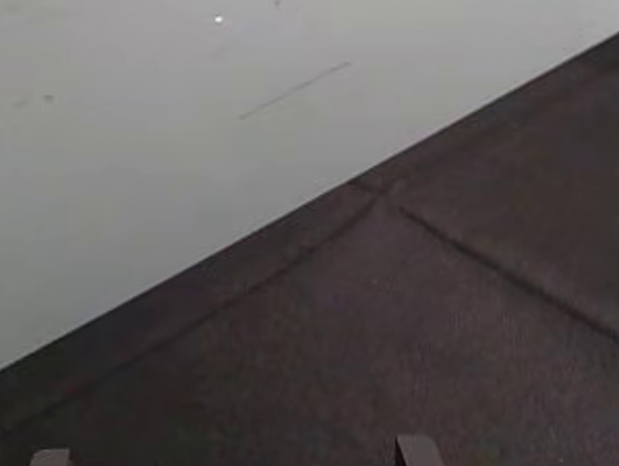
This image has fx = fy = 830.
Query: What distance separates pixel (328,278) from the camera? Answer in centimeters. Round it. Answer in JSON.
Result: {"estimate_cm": 51}
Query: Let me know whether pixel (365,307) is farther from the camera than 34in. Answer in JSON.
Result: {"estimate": false}
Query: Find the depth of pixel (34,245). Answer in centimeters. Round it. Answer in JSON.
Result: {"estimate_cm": 66}
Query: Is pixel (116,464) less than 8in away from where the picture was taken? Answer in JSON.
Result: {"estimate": false}
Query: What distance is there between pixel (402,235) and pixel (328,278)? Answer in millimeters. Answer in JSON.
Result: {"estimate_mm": 54}
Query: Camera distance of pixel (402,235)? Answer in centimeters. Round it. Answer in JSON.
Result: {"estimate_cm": 52}
